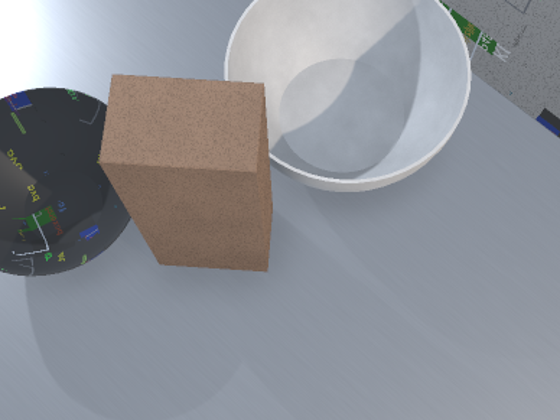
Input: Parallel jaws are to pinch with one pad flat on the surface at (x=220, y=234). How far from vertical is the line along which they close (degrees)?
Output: About 90°
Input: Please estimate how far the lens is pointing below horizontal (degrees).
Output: About 70°
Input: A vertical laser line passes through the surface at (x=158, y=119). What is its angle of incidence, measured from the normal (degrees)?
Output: About 0°
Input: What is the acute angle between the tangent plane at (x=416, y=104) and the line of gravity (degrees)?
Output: About 44°
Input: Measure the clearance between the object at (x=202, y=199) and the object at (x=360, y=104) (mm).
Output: About 9mm
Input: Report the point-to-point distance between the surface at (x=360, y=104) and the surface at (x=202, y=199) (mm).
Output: About 266mm
